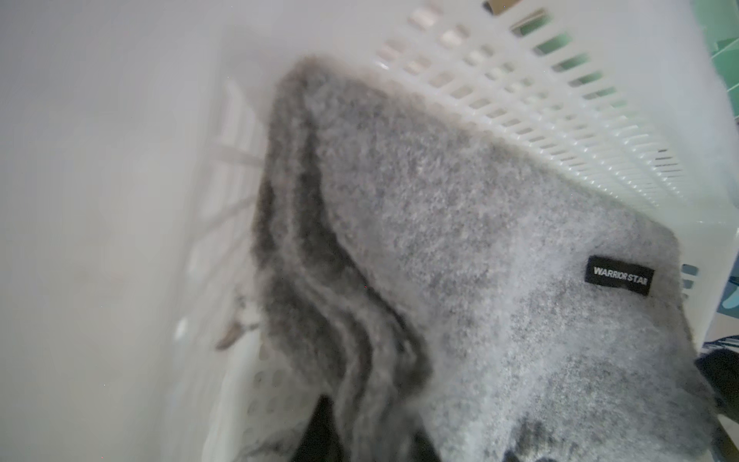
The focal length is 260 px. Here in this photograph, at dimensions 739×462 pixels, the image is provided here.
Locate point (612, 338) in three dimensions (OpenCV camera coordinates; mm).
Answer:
(165, 70, 173)

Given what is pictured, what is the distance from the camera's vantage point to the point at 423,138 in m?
0.090

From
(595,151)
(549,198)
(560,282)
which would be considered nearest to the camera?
(595,151)

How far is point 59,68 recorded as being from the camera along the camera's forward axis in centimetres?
8.6

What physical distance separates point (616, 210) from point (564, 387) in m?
0.111

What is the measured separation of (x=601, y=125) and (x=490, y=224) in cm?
5.1

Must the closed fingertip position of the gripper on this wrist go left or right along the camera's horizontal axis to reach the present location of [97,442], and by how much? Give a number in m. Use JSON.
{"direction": "left", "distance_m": 0.119}

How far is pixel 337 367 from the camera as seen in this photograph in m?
0.100

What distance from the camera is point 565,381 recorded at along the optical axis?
0.162 meters

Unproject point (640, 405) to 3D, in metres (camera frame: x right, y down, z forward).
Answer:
(0.182, 0.111, 0.171)

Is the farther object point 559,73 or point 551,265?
point 551,265

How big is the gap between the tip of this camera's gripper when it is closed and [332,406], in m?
0.026

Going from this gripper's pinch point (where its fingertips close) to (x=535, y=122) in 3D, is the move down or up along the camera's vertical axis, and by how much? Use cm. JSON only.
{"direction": "up", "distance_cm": 8.6}

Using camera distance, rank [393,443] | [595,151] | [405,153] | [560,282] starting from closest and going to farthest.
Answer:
[393,443] → [405,153] → [595,151] → [560,282]

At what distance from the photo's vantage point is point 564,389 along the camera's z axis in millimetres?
170

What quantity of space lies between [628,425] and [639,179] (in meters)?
0.152

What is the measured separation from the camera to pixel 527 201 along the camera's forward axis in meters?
0.123

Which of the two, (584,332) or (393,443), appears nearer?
(393,443)

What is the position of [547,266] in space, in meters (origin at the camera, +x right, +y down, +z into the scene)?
(0.102, 0.021, 0.145)

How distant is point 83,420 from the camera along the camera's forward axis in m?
0.111

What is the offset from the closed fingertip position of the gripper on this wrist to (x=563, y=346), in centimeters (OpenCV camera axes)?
(12.2, 2.0, 6.5)

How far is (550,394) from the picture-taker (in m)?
0.158

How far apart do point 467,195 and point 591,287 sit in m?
0.128

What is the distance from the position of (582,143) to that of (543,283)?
0.075m

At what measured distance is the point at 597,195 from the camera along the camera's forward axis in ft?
0.484

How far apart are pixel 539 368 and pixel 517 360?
1.9 centimetres

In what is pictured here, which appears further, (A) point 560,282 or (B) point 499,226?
(A) point 560,282
